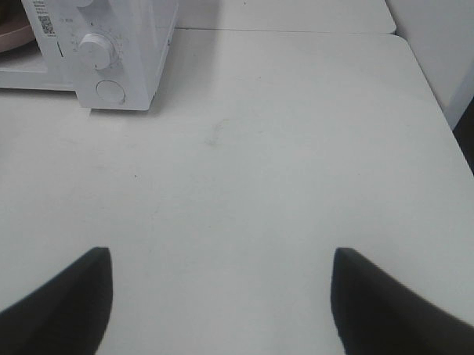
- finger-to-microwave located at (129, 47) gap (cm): 39.0
